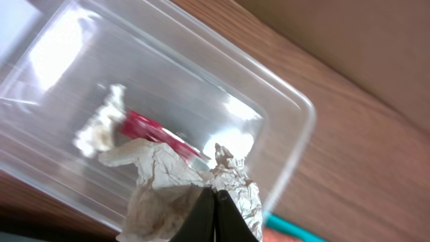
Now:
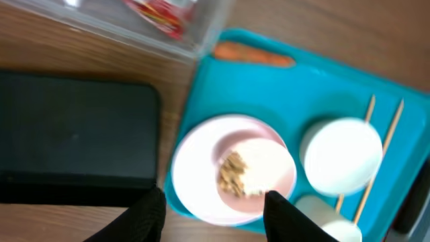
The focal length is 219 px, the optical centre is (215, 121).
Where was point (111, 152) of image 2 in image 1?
out of view
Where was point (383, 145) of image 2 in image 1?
out of view
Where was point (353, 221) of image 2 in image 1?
out of view
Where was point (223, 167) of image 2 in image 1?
out of view
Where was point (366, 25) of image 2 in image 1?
[370, 211]
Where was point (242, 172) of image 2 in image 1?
out of view
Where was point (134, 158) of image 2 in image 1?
out of view
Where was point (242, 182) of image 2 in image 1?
out of view
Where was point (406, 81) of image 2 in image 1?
out of view
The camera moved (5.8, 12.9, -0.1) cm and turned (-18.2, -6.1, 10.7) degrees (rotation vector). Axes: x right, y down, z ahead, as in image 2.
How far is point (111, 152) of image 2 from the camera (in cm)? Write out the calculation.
Match in image 1: out of view, so can't triangulate
Estimated depth: about 33.8 cm
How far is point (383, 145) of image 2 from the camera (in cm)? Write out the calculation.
Match in image 1: out of view, so can't triangulate
Estimated depth: about 37.3 cm
